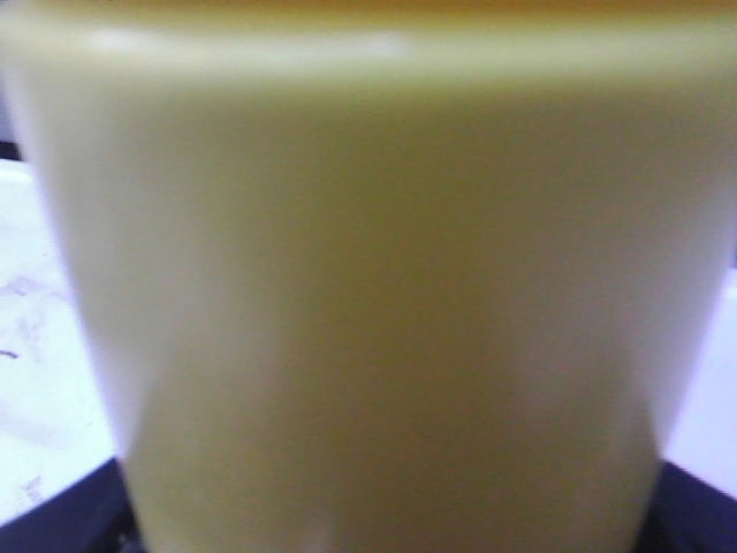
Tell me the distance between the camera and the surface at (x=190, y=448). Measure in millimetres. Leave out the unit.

100

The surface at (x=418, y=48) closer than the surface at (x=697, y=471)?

Yes.

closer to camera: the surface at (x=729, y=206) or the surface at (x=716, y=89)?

surface at (x=716, y=89)

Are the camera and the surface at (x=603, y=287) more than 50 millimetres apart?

Yes.

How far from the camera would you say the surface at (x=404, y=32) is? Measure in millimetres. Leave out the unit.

73

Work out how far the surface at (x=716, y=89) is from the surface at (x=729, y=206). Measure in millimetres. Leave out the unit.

81

